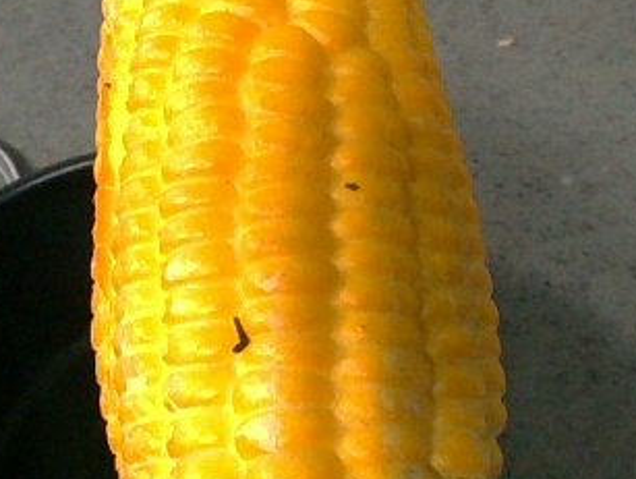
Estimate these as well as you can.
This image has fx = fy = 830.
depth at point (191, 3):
9 centimetres
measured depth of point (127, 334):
8 centimetres
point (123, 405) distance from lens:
8 centimetres
